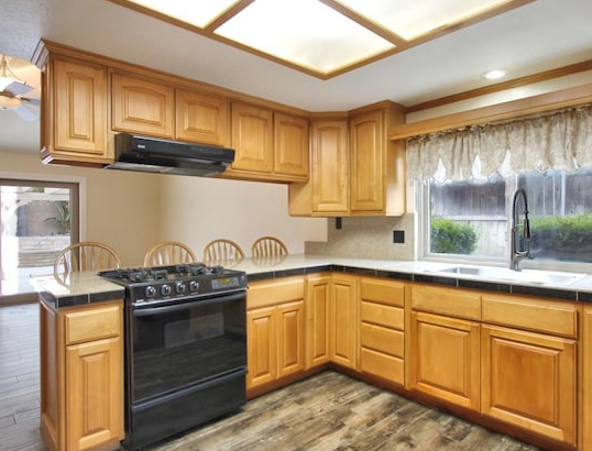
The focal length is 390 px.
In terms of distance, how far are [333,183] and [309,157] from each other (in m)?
0.32

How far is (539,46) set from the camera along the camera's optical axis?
2.19 metres

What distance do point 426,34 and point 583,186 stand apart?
147cm

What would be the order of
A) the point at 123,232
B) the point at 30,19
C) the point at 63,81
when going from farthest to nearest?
the point at 123,232 → the point at 63,81 → the point at 30,19

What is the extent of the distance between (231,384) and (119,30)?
2.10 m

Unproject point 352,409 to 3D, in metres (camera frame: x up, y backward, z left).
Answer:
(-1.21, -2.52, -0.37)

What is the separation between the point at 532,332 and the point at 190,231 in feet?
16.1

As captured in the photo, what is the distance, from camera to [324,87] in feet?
9.24

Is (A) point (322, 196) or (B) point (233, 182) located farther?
(B) point (233, 182)

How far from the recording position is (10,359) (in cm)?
347

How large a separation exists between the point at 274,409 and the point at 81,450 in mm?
1123

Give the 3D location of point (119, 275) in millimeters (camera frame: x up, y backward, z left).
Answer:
(-312, -2392, 1095)

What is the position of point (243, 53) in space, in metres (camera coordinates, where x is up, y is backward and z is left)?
(0.99, -2.25, 0.30)

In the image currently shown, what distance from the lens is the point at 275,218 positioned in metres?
4.32

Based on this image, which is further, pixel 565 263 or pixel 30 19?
pixel 565 263

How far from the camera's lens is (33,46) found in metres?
2.14

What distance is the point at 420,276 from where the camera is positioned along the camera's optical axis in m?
2.56

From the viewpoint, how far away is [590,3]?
1.78 meters

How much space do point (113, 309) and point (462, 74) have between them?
101 inches

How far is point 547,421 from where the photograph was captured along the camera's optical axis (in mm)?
2027

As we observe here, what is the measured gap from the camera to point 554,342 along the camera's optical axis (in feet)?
6.60

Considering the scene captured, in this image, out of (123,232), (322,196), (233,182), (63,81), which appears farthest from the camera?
(123,232)

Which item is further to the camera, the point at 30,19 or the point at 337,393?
the point at 337,393
